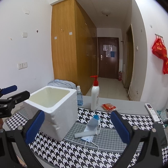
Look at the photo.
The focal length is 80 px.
Can you tell if the foam tube seen at (85,134) is more than 570 millimeters away from the camera?
no
Say the depth of the point at (114,44). Report lengths in mm. Roughly is fine.
3254 millimeters
When you look at this picture and think about how far things are from the camera, which would you say is nearer, the box seen at (56,109) or the red packet seen at (108,106)?
the box
